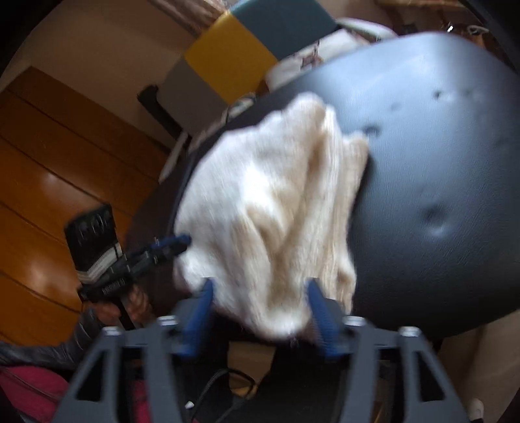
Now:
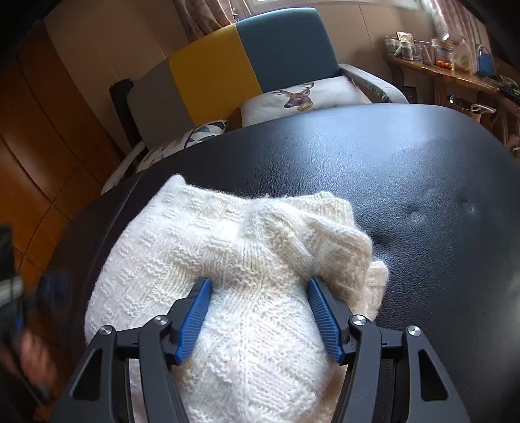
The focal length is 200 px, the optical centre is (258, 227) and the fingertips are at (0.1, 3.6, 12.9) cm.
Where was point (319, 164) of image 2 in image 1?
[339, 97]
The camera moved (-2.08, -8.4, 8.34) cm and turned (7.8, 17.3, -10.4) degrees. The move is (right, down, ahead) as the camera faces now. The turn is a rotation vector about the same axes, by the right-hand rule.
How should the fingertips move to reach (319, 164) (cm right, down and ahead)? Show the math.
Match in image 1: (339, 97)
Lens distortion: too large to triangulate
Depth ≈ 24.2 cm
Right of the camera ≈ 7.9 cm
Down from the camera ≈ -8.2 cm
Offset = (right, down, depth) − fingertips = (7.9, -8.2, 24.2) − (0.1, 3.6, 12.9) = (7.8, -11.8, 11.3) cm
Between the fingers? no
